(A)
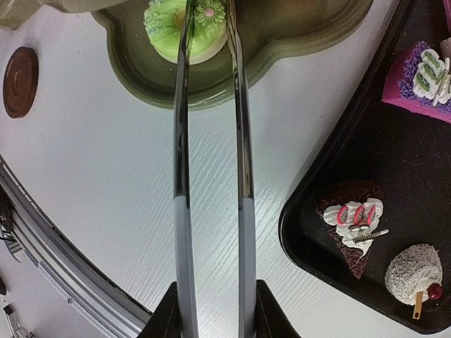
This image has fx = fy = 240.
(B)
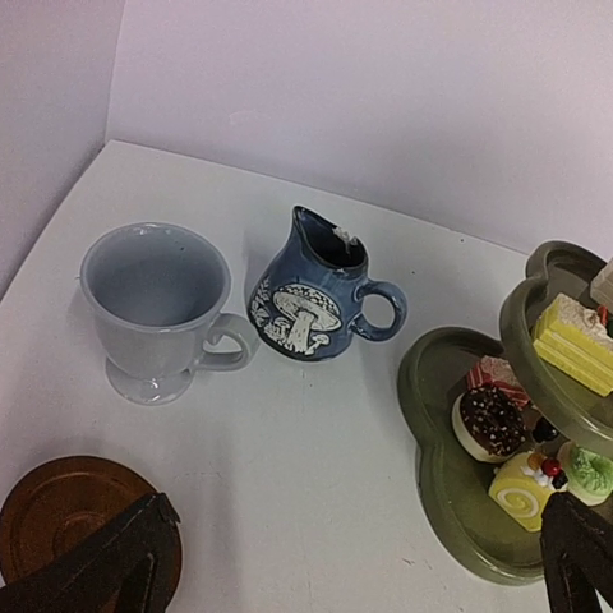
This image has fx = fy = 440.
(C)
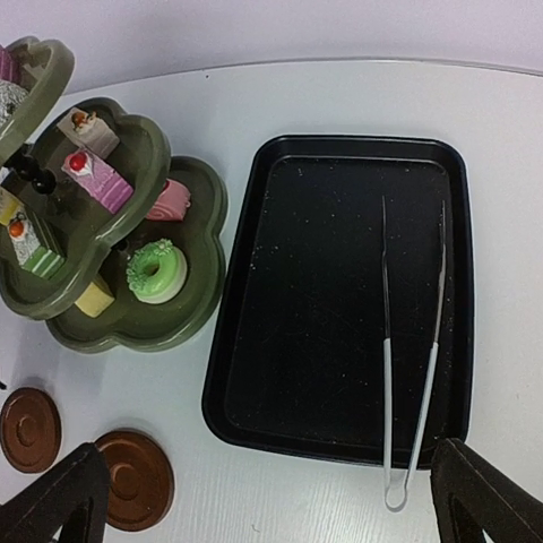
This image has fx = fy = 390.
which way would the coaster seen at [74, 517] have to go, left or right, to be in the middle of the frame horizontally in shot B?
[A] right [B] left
[A]
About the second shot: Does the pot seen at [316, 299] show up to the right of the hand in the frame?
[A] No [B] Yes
[A]
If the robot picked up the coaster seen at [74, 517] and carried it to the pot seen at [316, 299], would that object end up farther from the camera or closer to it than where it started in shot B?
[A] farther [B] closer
[A]
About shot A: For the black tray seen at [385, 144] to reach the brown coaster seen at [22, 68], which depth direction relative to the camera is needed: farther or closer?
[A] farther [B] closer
[A]
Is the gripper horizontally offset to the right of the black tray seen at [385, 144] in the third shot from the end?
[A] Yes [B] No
[B]
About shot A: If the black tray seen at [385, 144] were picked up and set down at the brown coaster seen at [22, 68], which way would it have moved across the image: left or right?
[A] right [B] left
[B]
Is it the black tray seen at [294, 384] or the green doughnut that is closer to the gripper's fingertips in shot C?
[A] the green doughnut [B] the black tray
[B]
